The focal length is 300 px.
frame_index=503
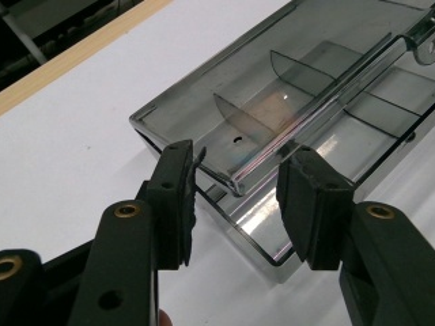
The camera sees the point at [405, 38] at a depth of 17 centimetres.
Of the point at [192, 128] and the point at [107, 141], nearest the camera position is the point at [192, 128].
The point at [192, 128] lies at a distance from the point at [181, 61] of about 11 centimetres.
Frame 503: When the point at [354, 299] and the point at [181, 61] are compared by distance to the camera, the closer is the point at [354, 299].
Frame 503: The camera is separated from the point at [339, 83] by 19 centimetres.
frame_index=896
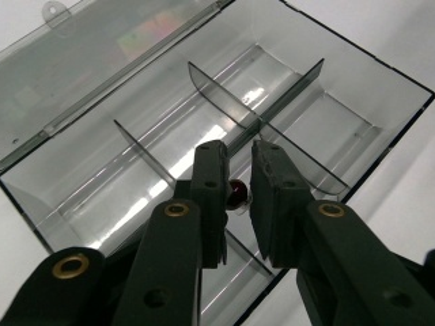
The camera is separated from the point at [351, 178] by 18 centimetres.
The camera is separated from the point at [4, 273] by 16 centimetres.
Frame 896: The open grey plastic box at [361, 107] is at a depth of 20 centimetres.
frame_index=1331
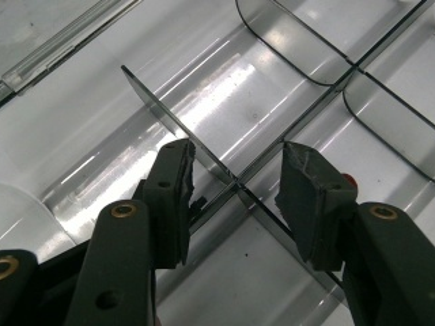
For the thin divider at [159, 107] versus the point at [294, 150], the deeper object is the thin divider at [159, 107].
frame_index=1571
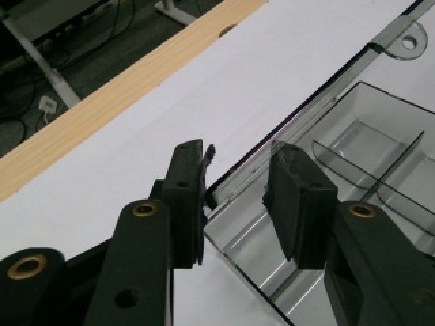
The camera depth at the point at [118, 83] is 43 centimetres.
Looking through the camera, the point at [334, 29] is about 36 centimetres away.
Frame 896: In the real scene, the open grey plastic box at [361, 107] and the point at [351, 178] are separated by 5 centimetres, point to point.
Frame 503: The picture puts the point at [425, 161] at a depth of 18 centimetres.
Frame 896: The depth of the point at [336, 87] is 20 centimetres.
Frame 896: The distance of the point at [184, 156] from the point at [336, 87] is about 11 centimetres.
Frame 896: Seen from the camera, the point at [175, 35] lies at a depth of 17 centimetres.
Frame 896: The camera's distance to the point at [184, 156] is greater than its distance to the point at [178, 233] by 12 centimetres.
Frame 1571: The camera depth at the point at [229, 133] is 30 centimetres.
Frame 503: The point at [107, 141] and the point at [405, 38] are 23 centimetres apart.
